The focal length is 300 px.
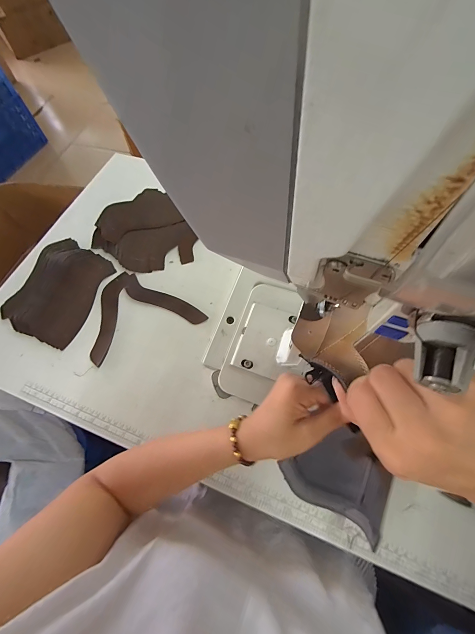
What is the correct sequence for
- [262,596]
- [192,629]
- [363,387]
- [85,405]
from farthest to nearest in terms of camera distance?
[85,405] > [262,596] > [192,629] > [363,387]

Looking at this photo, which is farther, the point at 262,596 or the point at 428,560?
the point at 428,560

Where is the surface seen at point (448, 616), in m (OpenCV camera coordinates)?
(0.302, 0.429, 0.426)

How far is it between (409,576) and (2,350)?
24.37 inches

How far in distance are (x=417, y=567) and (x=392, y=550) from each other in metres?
0.028

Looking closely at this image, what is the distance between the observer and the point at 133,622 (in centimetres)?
20.0

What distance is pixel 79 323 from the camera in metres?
0.480

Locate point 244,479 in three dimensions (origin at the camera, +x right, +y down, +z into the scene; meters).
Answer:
(0.008, 0.204, 0.374)

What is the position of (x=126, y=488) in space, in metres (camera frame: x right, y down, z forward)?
(-0.110, 0.170, 0.296)

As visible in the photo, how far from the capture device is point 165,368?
0.443 meters

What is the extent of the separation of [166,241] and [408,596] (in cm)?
68.9

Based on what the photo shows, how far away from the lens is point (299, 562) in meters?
0.351

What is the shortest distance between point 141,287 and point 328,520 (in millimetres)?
427

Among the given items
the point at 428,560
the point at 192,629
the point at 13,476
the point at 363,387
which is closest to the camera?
the point at 363,387

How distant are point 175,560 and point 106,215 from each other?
0.530 metres

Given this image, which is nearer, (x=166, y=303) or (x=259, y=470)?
(x=259, y=470)

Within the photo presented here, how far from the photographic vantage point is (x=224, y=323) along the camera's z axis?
18.18 inches

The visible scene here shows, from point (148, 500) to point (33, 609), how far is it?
0.120 m

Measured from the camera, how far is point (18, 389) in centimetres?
43.9

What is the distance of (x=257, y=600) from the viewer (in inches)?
10.43

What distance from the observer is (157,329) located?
1.540 ft

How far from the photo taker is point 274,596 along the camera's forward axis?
0.911 feet

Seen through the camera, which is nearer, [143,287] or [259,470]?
[259,470]
